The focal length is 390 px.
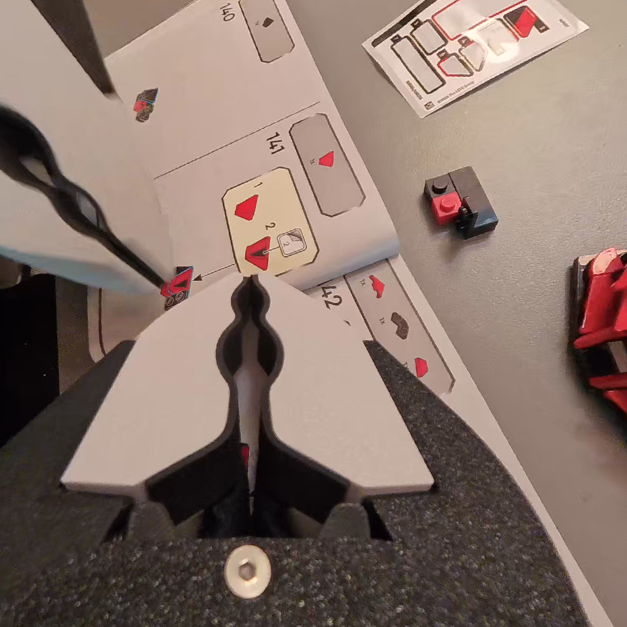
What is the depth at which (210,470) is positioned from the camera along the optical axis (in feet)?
0.224

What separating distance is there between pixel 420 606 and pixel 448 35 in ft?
0.648

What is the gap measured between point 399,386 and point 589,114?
131mm

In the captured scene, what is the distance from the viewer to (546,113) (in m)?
0.154

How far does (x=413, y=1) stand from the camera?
0.595ft

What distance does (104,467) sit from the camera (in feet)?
0.202

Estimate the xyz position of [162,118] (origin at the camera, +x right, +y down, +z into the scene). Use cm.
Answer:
(-8.0, -10.1, 18.8)

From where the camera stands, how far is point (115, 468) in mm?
62

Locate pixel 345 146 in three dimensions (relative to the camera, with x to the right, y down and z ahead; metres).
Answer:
(0.011, -0.069, 0.163)

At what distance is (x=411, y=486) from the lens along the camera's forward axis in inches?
2.69

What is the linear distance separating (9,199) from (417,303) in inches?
5.18

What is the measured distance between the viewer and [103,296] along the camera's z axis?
16.1cm

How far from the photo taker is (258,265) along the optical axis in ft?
0.488

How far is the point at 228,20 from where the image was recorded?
7.93 inches

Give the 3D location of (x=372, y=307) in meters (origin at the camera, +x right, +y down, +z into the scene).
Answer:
(0.019, -0.002, 0.142)
